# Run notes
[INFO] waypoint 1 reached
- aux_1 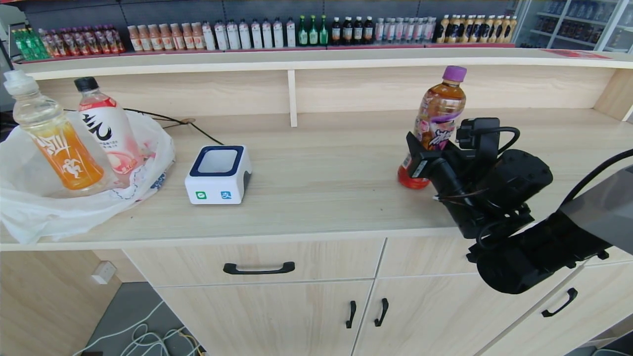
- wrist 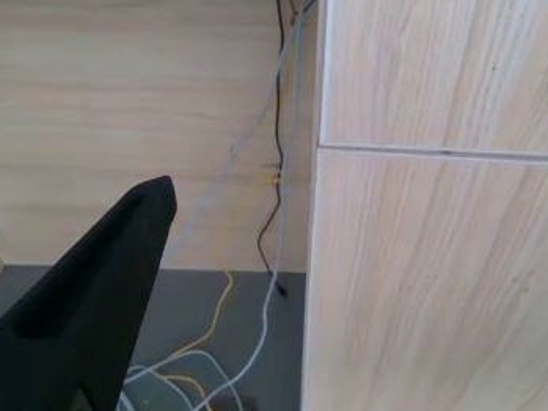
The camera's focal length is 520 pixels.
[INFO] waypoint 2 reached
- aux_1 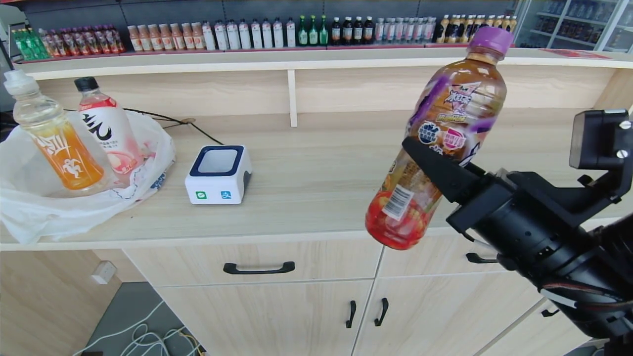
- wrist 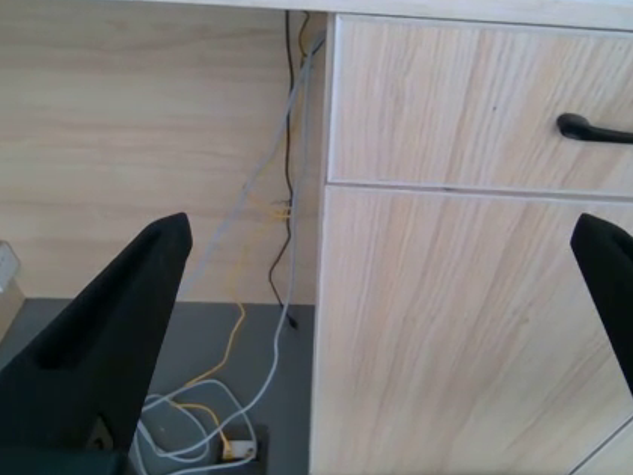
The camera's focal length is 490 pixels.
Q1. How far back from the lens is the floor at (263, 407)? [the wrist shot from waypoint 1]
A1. 1082 mm.

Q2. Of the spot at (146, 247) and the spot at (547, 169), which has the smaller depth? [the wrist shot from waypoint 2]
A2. The spot at (146, 247).

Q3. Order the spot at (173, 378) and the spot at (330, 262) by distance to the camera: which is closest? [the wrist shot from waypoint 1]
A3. The spot at (330, 262).

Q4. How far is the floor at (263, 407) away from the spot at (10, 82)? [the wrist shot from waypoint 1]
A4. 761 mm.

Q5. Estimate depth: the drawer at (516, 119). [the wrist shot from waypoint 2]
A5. 347 mm.

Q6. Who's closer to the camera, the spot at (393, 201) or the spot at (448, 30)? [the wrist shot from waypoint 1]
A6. The spot at (448, 30).

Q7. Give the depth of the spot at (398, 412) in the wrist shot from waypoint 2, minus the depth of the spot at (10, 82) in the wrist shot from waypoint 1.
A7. -335 mm.

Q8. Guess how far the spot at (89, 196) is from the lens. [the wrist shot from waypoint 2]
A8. 1081 mm.

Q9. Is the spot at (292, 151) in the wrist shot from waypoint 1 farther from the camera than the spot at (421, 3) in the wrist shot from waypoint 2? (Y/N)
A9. Y.

